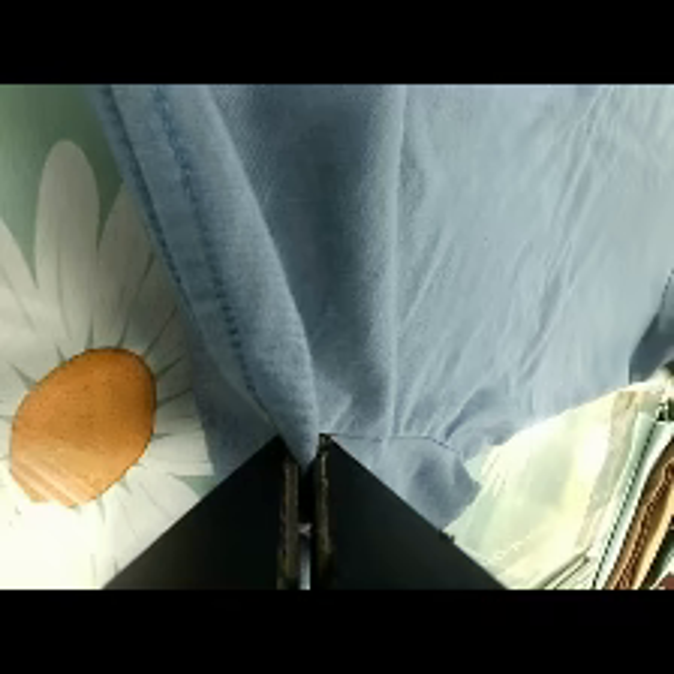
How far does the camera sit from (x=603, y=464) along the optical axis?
0.674m

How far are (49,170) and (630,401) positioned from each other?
64.6cm

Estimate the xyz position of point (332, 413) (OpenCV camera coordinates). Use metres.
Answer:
(0.006, 0.021, 0.238)

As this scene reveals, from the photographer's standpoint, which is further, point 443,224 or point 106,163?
point 443,224

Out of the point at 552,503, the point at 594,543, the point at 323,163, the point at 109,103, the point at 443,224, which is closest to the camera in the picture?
the point at 109,103

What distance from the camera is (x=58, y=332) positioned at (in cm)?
14.9

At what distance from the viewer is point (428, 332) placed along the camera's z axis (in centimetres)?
27.7

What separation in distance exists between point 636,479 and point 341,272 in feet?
2.483

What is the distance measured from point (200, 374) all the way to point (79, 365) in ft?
0.118

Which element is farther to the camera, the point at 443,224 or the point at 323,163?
the point at 443,224

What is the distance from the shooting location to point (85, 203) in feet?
0.474

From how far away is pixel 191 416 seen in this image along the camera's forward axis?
189mm

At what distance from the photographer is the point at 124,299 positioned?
0.523 feet

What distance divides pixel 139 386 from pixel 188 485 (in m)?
0.039

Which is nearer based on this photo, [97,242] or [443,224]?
[97,242]

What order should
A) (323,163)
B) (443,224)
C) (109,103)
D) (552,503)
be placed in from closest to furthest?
(109,103) → (323,163) → (443,224) → (552,503)

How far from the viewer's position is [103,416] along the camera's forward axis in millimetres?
165

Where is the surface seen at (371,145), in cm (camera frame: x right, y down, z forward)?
(1.5, -5.4, 19.1)

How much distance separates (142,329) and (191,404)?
0.097 feet

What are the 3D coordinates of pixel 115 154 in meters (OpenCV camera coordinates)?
(-0.040, -0.039, 0.144)

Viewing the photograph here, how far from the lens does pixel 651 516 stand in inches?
36.53

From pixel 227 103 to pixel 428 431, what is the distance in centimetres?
18.0

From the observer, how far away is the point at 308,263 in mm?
204
